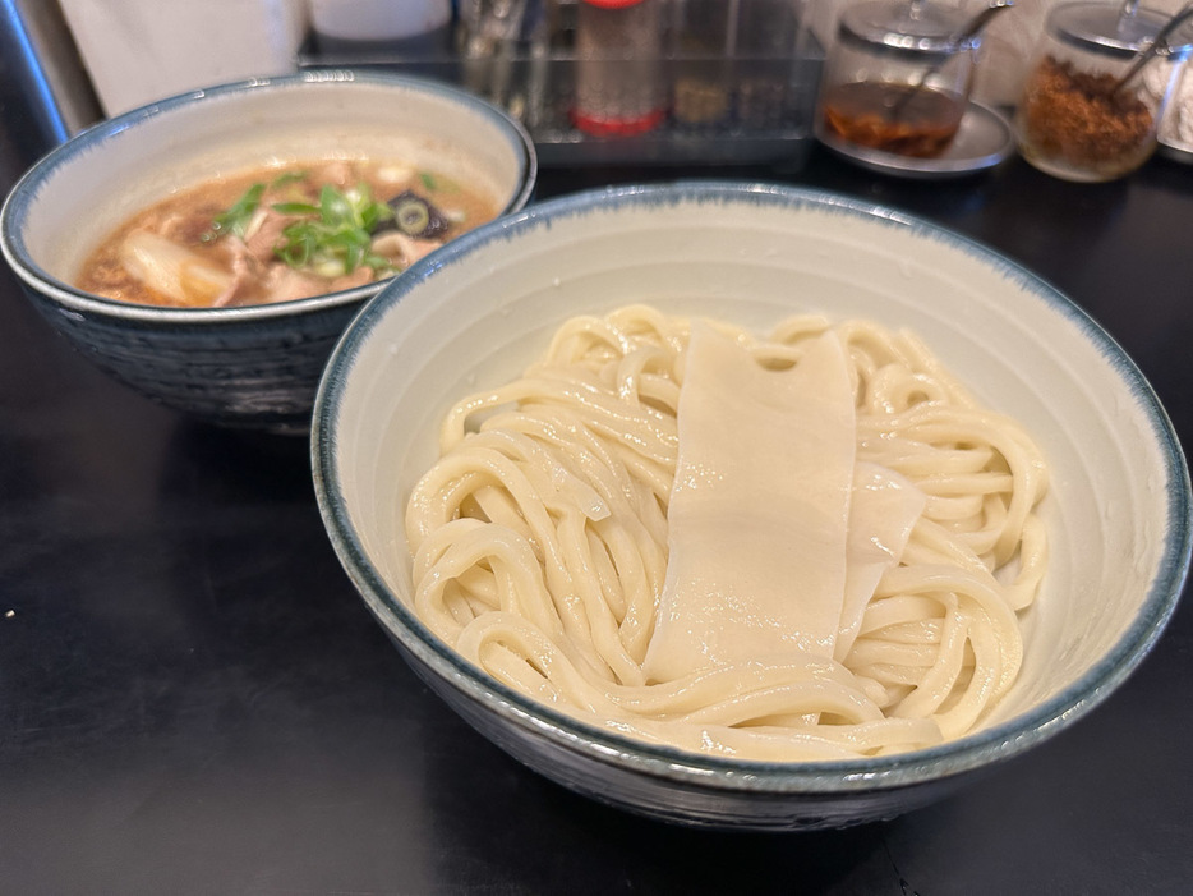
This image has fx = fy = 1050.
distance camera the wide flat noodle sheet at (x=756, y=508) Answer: about 25.7 centimetres
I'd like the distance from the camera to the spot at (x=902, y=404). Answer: about 29.8 centimetres
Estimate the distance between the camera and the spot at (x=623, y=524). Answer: about 26.6 centimetres
